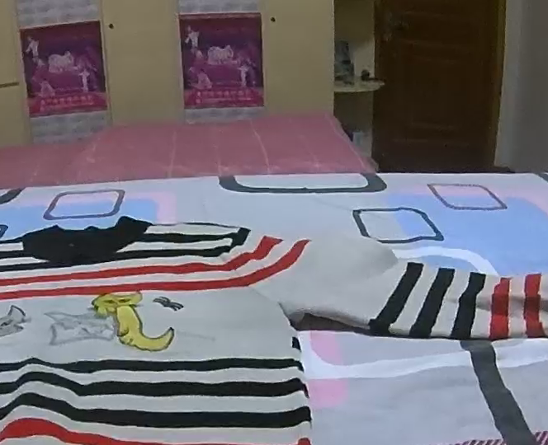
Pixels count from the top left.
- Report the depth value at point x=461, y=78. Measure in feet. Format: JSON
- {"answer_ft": 11.8}
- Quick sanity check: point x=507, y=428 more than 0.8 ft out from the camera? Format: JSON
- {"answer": true}
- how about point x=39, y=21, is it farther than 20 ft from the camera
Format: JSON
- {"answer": false}
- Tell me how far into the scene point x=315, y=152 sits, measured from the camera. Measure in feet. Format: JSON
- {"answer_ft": 6.6}
